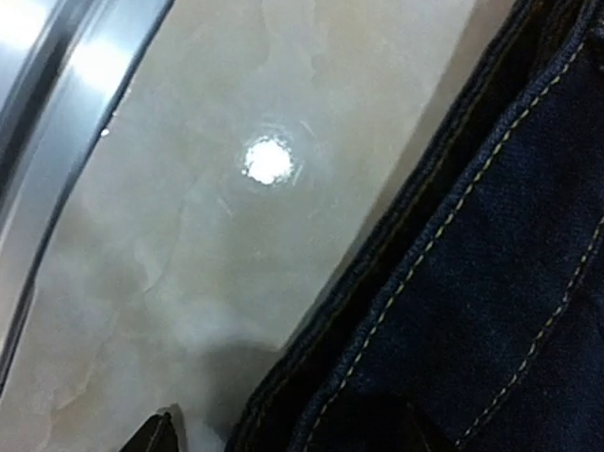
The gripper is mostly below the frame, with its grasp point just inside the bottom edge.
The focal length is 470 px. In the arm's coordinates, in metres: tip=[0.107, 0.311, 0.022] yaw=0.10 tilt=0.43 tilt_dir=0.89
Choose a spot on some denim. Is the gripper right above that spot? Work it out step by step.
Denim: pixel (526, 302)
Where the gripper would land: (286, 437)
Offset right in the picture ≈ 0.053 m
Offset up in the picture ≈ 0.028 m
Picture right, in the arm's axes = (cos(yaw), sin(yaw)) = (cos(0.10), sin(0.10)) = (0.995, 0.100)
Picture up, in the arm's axes = (-sin(yaw), cos(yaw)) = (-0.100, 0.995)
Move = offset right × picture right + offset up × picture up = 0.053 × (0.995, 0.100) + 0.028 × (-0.100, 0.995) = (0.050, 0.033) m
Target = tip + move = (0.107, 0.311) + (0.050, 0.033) = (0.157, 0.344) m
Length of the move = √(0.050² + 0.033²) = 0.060 m
Lined up (within 0.02 m)? 0.060 ≥ 0.02, so no
